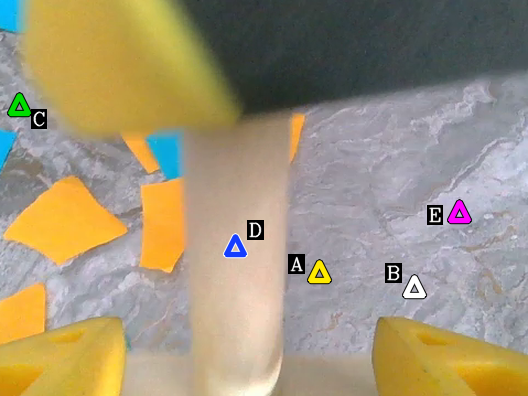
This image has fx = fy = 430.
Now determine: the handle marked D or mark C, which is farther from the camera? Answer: Mark C sits farther back.
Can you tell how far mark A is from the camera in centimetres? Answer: That's 24.1 centimeters.
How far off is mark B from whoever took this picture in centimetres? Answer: About 24.0 centimeters from the camera.
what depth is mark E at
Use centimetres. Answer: Depth: 26.1 centimeters.
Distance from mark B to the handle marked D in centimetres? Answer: That's roughly 19.7 centimeters.
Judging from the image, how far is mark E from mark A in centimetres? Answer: 9.3 centimeters
